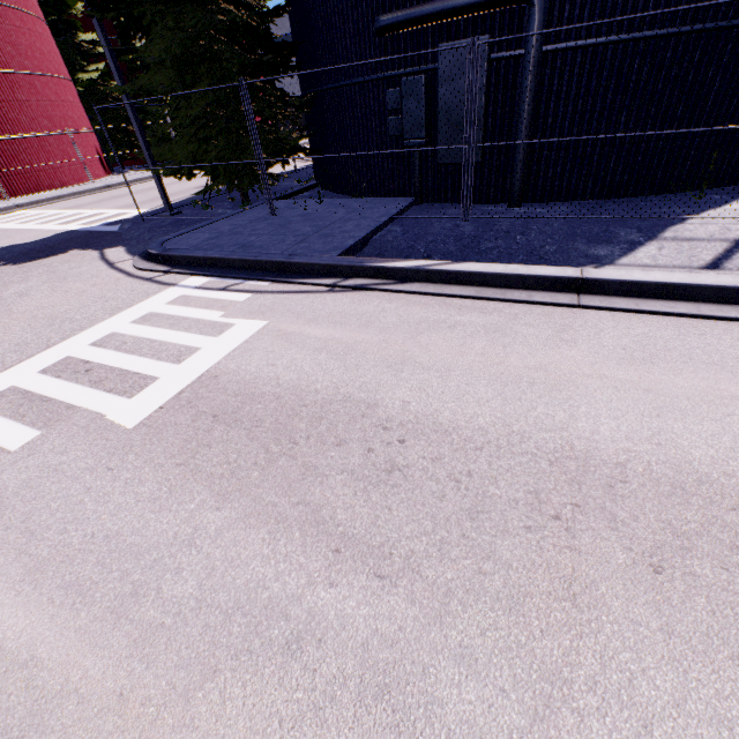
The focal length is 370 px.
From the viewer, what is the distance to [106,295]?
7.09 m

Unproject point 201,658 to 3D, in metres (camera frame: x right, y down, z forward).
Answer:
(-0.94, 1.62, 2.07)

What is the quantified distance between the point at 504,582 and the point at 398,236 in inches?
281

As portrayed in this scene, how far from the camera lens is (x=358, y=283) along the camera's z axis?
6.16 metres

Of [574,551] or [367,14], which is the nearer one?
[574,551]

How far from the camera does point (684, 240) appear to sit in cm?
647

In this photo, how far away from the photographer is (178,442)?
353 cm

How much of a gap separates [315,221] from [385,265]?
13.2 feet

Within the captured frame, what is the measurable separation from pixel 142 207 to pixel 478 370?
55.7 feet

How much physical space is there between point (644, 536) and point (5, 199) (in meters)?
32.9

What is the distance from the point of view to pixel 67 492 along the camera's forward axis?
3.16 metres

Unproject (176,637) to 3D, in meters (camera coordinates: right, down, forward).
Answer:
(-1.14, 1.58, 2.17)

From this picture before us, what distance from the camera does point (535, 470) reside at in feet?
9.46

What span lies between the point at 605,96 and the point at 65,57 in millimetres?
38185

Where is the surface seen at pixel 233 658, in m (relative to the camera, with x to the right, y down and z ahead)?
(-0.76, 1.61, 2.06)

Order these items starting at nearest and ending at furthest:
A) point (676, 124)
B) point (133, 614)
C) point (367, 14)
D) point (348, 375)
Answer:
point (133, 614) → point (348, 375) → point (676, 124) → point (367, 14)

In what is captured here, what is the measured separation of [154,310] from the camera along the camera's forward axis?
6262mm

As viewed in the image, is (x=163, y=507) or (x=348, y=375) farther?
(x=348, y=375)

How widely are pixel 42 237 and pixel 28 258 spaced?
9.80 feet

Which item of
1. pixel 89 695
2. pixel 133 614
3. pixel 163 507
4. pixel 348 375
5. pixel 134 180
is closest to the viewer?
pixel 89 695

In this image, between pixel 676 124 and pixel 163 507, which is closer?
pixel 163 507

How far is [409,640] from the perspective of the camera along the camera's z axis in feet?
6.72

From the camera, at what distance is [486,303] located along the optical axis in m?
5.29
